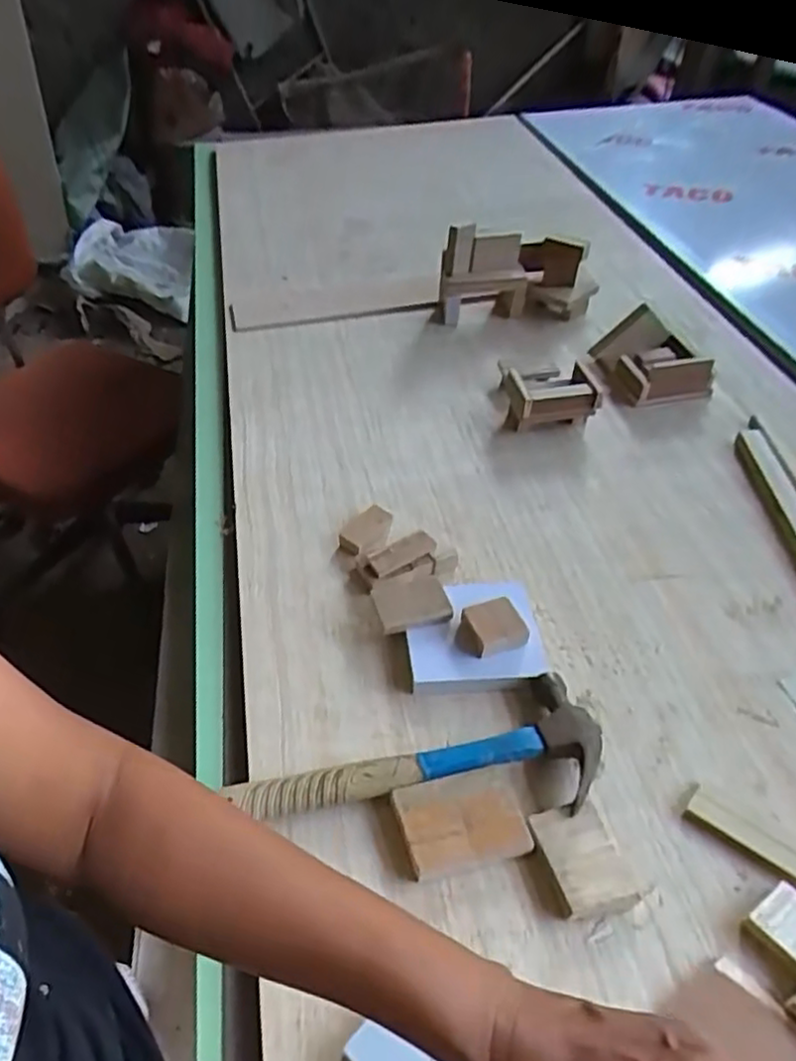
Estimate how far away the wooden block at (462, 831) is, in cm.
47.8
